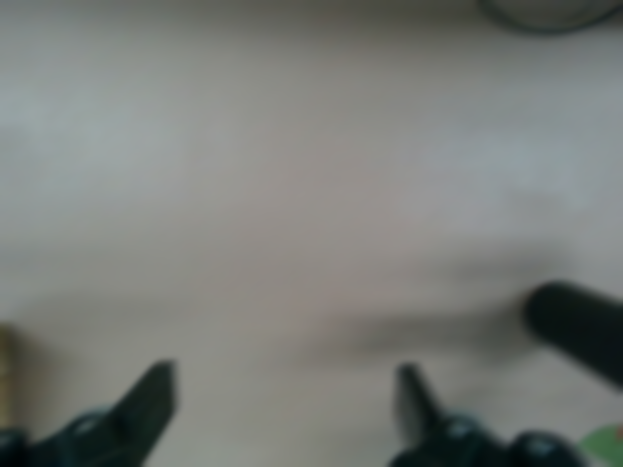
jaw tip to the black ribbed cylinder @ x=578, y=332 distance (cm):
45
